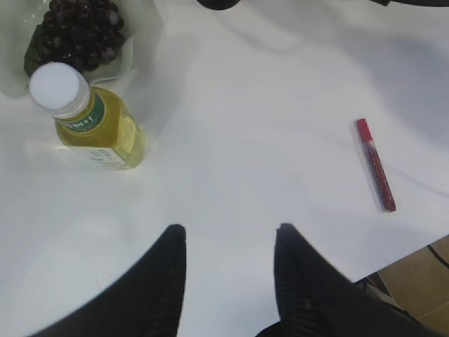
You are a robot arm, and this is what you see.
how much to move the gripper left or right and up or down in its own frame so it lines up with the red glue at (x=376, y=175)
It's 200mm right and 118mm down.
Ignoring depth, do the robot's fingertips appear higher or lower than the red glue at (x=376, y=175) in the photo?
The robot's fingertips are lower in the photo.
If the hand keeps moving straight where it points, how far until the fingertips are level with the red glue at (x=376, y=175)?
Close to 327mm.
